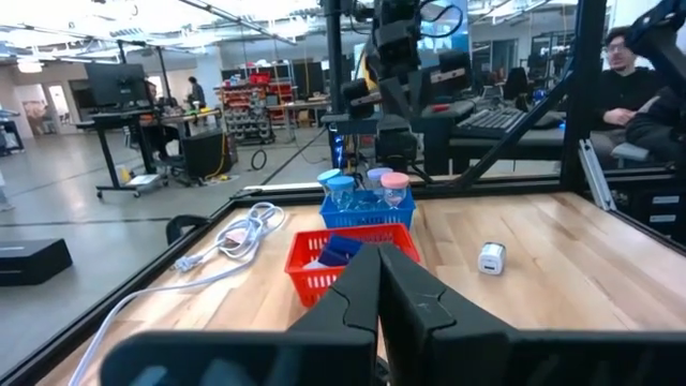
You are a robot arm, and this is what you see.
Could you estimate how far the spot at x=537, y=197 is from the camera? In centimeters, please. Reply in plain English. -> The range from the camera to the spot at x=537, y=197 is 67.7 cm.
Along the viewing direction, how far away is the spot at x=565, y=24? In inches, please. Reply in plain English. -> Looking through the camera, the spot at x=565, y=24 is about 166.0 in away.
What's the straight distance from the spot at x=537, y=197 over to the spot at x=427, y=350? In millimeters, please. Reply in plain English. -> A string stretched from the spot at x=537, y=197 to the spot at x=427, y=350 would measure 715 mm.
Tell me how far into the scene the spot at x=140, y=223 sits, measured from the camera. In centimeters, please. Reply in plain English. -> Measured from the camera, the spot at x=140, y=223 is 305.9 cm away.
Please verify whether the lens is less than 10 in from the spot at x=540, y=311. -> No
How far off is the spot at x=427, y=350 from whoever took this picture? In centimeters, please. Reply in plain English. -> In camera coordinates, the spot at x=427, y=350 has a depth of 6.0 cm.
